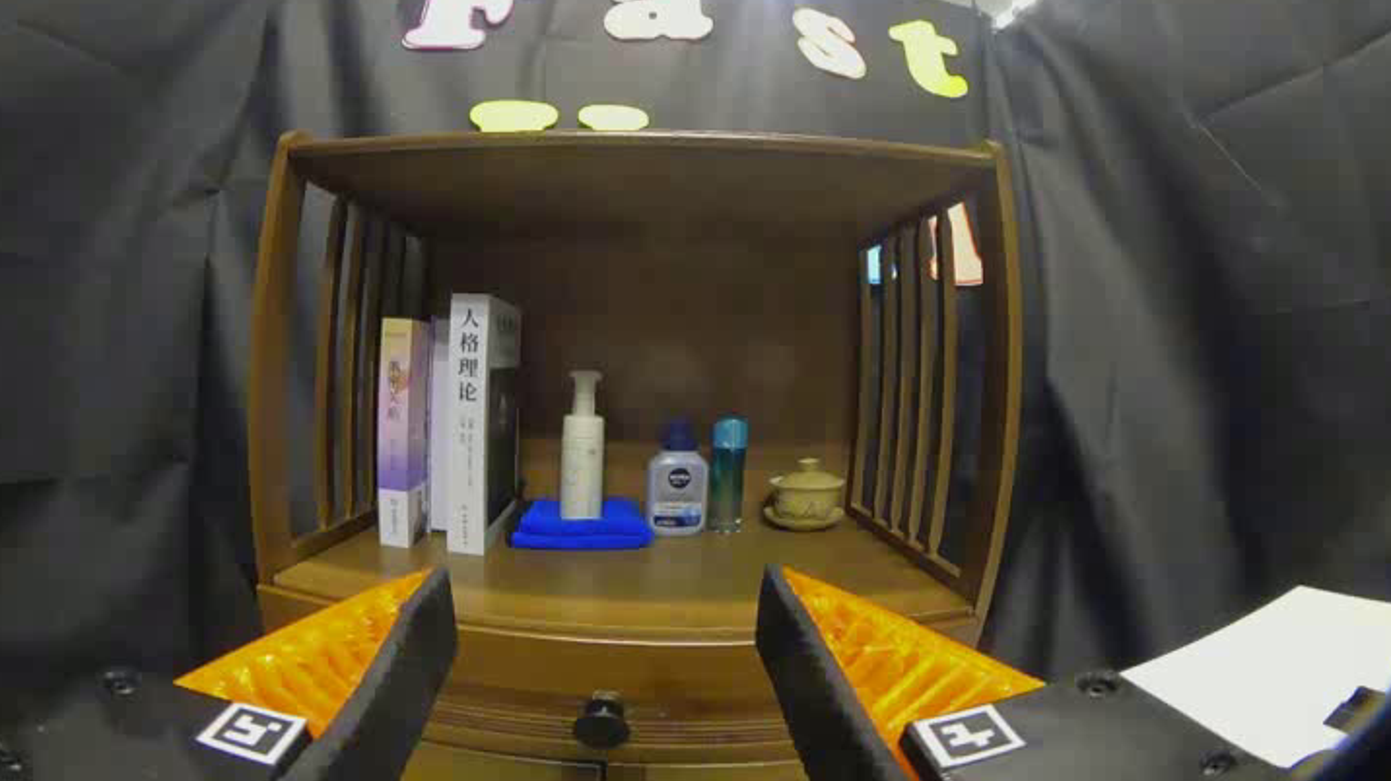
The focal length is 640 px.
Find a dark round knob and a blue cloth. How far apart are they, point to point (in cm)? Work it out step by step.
Dark round knob: pixel (603, 729), depth ≈ 34.9 cm
Blue cloth: pixel (612, 529), depth ≈ 57.7 cm
Difference across the image ≈ 9.2 cm
Depth difference = 57.7 - 34.9 = 22.8 cm
Straight-line distance = sqrt(difference across the image^2 + depth difference^2) = sqrt(9.2^2 + 22.8^2) = 24.6 cm
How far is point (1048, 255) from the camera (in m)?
1.138
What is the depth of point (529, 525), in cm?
56.7
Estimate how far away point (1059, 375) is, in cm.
101.0
